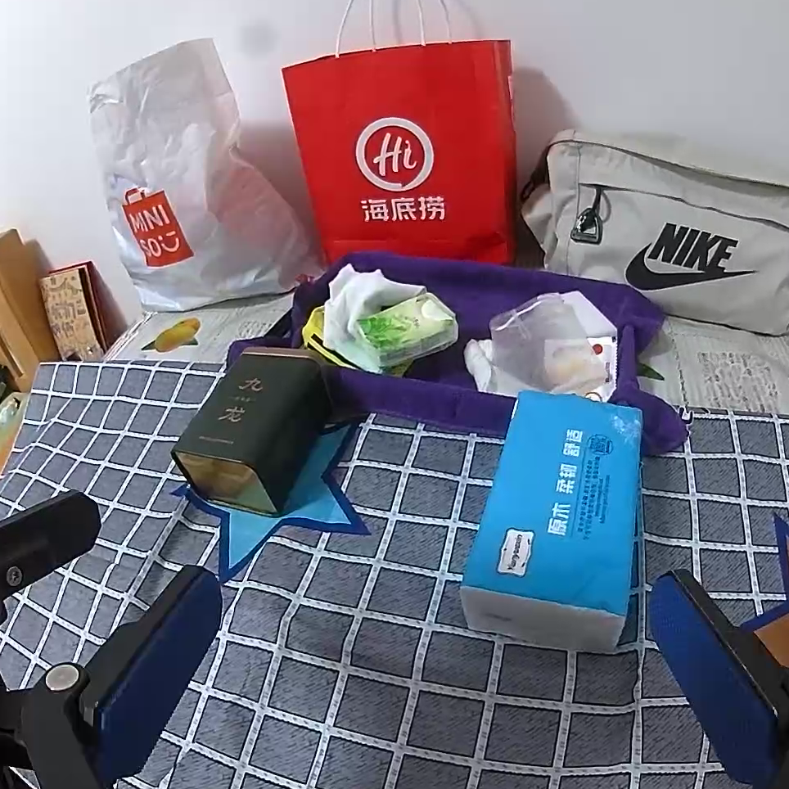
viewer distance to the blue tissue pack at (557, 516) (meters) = 0.266
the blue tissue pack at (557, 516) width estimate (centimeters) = 9.0
